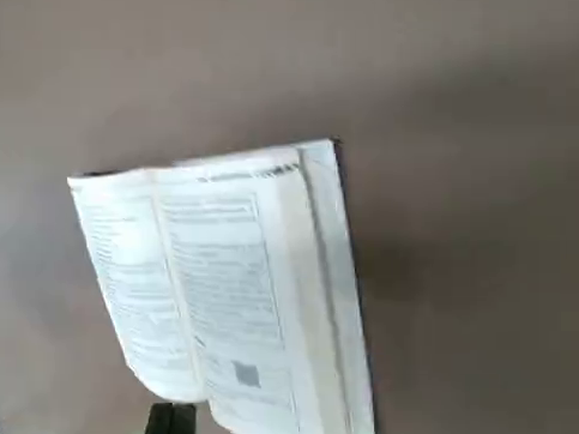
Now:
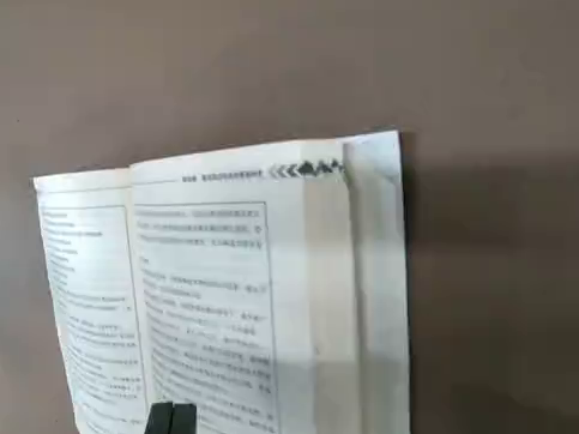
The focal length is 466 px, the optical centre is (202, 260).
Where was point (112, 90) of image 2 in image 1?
[124, 107]
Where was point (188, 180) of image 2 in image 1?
[201, 180]
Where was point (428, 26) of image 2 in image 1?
[342, 78]
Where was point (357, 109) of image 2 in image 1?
[306, 127]
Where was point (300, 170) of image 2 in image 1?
[274, 172]
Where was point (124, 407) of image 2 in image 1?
[168, 343]
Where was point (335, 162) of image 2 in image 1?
[295, 164]
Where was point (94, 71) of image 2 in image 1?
[106, 92]
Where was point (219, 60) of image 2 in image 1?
[209, 90]
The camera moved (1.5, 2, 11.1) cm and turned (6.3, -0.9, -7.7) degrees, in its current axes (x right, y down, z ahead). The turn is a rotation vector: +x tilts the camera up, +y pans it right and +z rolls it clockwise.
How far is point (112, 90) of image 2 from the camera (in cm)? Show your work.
In image 1: (124, 107)
Lens distortion: small
With the camera's turn undone = (124, 107) rotated by (-6.3, 0.9, 7.7) degrees = (151, 154)
Disparity in y = 154 − 90 = 64 px
Pixels from centre = 154 − 260 = -106 px
Depth = (focal length × move down − pixels from centre × move ahead) ÷ disparity = (466 × 2 − (-106) × 11.1) ÷ 64 = (932 − (-1176.6)) ÷ 64 = 2108.6 ÷ 64 = 32.9 cm
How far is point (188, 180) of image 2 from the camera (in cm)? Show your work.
In image 1: (201, 180)
Lens distortion: small
With the camera's turn undone = (201, 180) rotated by (-6.3, 0.9, 7.7) degrees = (215, 233)
Disparity in y = 233 − 180 = 53 px
Pixels from centre = 233 − 260 = -27 px
Depth = (focal length × move down − pixels from centre × move ahead) ÷ disparity = (466 × 2 − (-27) × 11.1) ÷ 53 = (932 − (-299.7)) ÷ 53 = 1231.7 ÷ 53 = 23.2 cm
